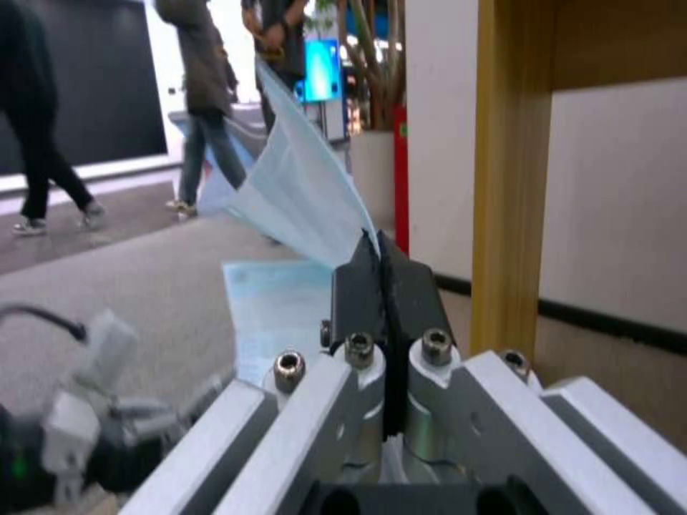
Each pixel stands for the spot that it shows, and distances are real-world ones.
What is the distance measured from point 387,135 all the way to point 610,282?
1.058 meters

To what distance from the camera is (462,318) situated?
123.5 cm

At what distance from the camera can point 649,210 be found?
3.161 feet

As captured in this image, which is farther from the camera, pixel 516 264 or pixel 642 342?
pixel 642 342

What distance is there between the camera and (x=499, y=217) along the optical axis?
1.975 ft

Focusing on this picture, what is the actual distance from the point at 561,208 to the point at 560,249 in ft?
0.337

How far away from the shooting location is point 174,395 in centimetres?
111.1

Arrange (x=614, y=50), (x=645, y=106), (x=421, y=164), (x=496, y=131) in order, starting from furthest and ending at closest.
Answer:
(x=421, y=164), (x=645, y=106), (x=614, y=50), (x=496, y=131)

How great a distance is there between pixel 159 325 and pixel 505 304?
142.7cm

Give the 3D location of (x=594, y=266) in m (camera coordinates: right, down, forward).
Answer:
(0.777, 0.029, 1.078)

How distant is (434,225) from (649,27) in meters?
0.827

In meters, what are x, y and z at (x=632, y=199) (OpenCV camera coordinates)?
(0.818, -0.117, 0.983)

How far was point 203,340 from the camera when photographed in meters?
1.393

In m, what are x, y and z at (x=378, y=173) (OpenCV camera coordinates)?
(0.178, -0.319, 1.834)

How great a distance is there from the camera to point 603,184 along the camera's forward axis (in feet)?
3.357

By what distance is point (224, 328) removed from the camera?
145.6cm

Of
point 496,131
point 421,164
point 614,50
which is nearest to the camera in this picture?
point 496,131

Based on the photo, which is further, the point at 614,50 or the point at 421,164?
the point at 421,164

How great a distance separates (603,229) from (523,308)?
1.597 feet

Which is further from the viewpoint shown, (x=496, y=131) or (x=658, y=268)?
(x=658, y=268)

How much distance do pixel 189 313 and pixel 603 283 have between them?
1.613m

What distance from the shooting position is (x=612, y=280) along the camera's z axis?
105.2cm

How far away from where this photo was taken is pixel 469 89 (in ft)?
3.984
